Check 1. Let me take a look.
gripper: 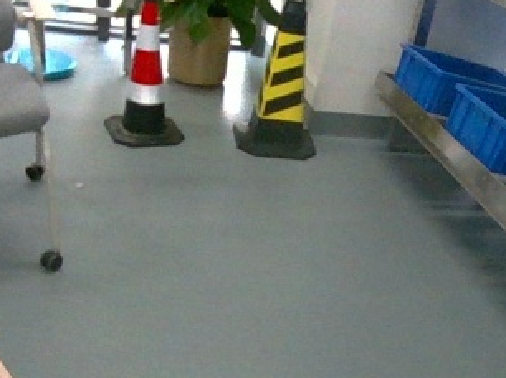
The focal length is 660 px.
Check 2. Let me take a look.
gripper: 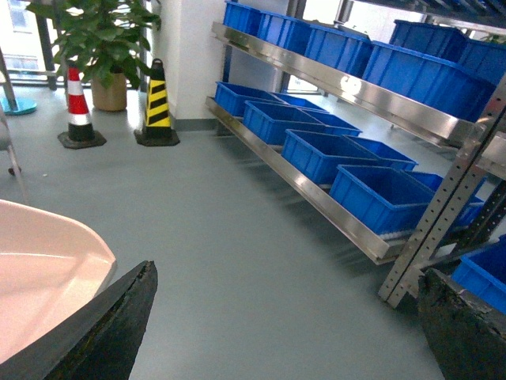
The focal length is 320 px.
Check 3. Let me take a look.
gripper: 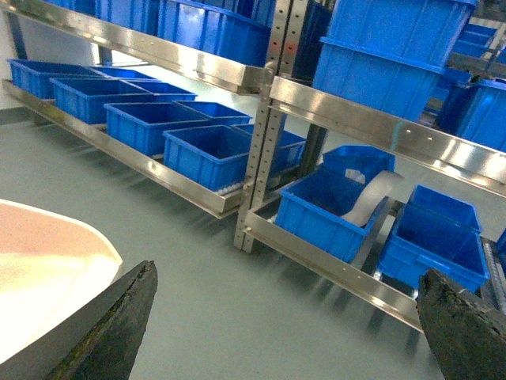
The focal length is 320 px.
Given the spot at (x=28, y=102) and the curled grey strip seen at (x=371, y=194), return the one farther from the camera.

the spot at (x=28, y=102)

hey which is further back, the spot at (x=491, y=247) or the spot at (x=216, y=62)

the spot at (x=491, y=247)

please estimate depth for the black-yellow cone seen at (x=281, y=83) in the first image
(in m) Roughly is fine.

roughly 2.9 m

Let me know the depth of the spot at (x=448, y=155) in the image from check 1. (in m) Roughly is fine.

roughly 2.4 m

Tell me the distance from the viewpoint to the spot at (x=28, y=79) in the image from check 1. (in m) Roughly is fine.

roughly 2.0 m

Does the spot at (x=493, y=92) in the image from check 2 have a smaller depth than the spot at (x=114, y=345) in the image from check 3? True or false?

false

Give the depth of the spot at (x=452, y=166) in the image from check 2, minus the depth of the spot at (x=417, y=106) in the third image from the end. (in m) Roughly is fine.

-1.4 m

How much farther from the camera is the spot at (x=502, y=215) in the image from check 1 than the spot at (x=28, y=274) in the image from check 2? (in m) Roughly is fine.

1.8 m

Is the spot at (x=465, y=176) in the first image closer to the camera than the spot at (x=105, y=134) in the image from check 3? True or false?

false

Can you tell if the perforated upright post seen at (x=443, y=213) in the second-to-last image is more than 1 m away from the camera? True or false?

true

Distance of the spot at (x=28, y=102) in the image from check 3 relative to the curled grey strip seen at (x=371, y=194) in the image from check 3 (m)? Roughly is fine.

roughly 2.3 m

